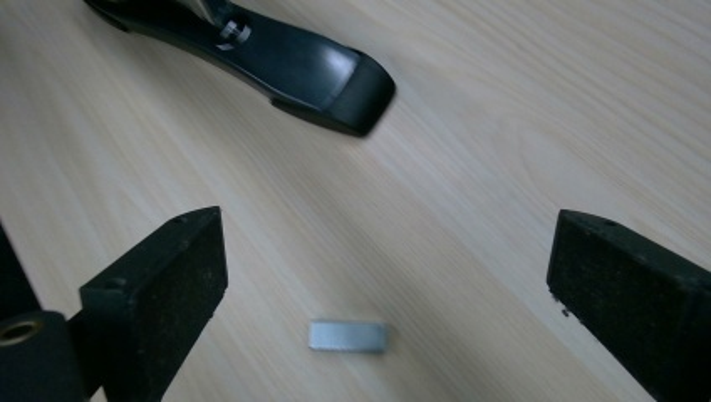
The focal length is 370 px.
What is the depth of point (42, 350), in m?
0.05
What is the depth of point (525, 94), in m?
0.20
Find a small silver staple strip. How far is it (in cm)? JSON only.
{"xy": [334, 335], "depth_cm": 16.2}
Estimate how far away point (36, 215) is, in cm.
21.5
